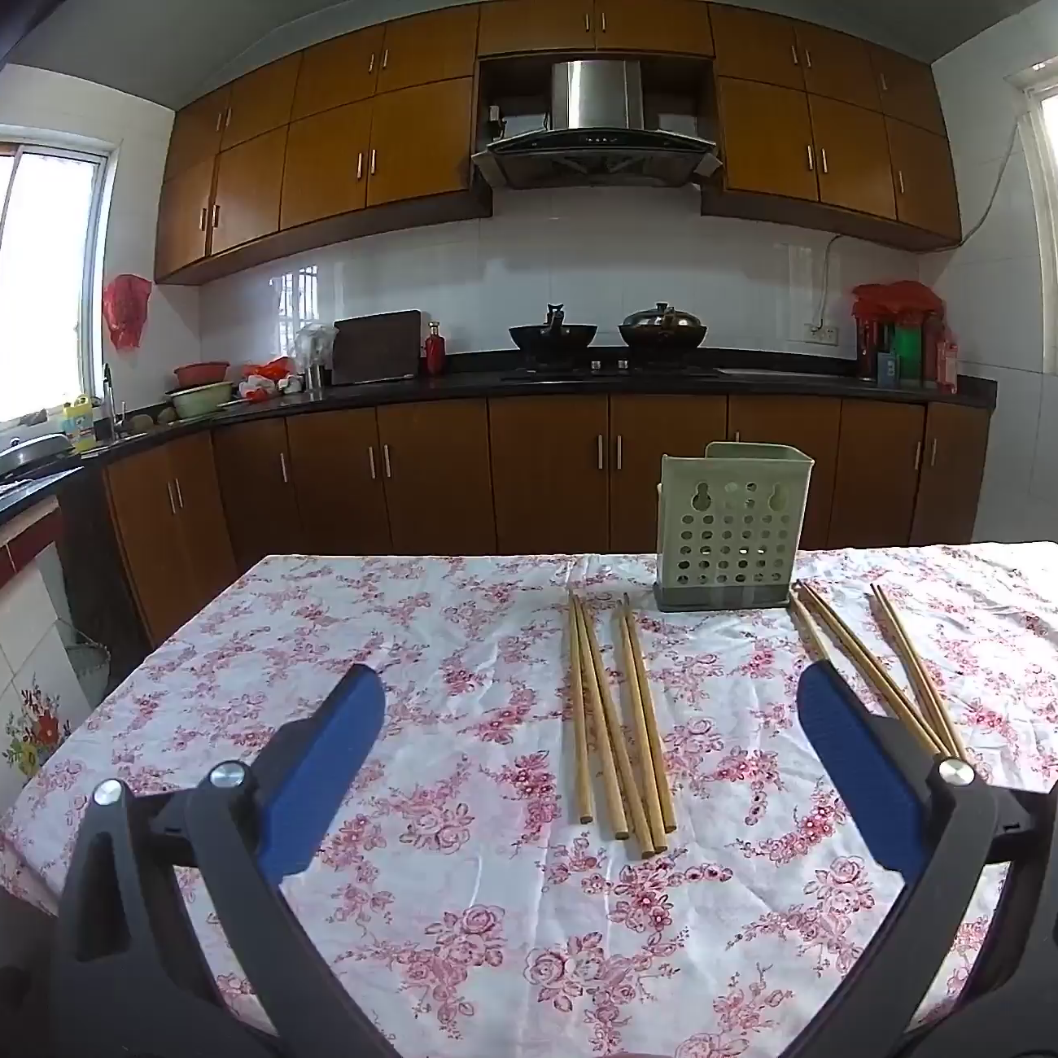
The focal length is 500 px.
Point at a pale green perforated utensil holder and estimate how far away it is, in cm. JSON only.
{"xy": [730, 530], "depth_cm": 42.2}
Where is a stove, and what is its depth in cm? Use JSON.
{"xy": [609, 372], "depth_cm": 161.1}
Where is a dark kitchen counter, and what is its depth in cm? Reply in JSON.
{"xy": [758, 378], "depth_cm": 154.8}
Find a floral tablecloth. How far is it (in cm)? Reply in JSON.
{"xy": [432, 636], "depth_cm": 40.8}
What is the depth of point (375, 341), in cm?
188.6
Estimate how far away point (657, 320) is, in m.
1.603
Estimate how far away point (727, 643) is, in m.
0.398
